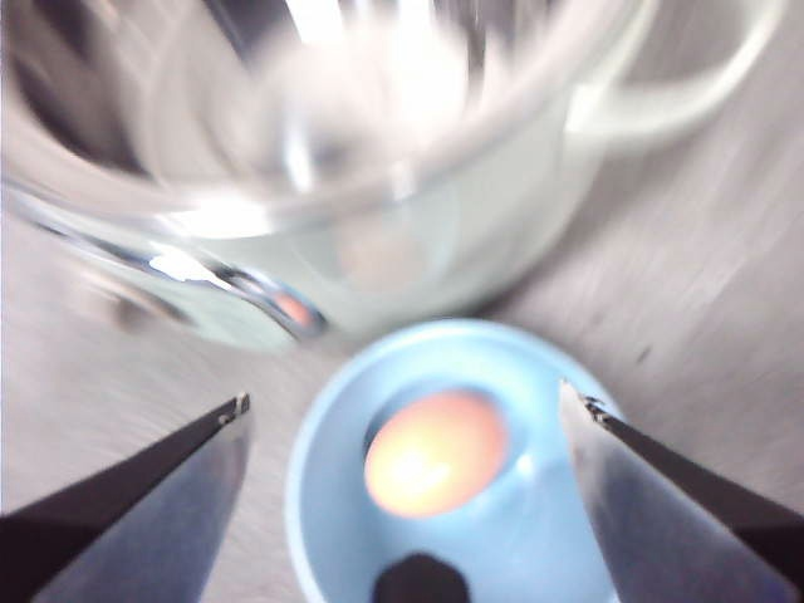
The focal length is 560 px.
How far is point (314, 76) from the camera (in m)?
0.297
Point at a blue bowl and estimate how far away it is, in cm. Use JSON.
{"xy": [520, 543], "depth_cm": 22.8}
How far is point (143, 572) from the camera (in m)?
0.078
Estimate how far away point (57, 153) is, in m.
0.164
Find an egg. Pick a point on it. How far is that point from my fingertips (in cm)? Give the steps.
Where the fingertips would meet: at (411, 408), depth ≈ 13.4 cm
Egg: at (440, 451), depth ≈ 22.0 cm
Ahead = object depth − fingertip depth = 22.0 − 13.4 = 8.6 cm
Right of the fingertips ≈ 1.1 cm
Down from the fingertips ≈ 3.3 cm
Distance = √(ahead² + right² + down²) = √(8.6² + 1.1² + 3.3²) = 9.3 cm
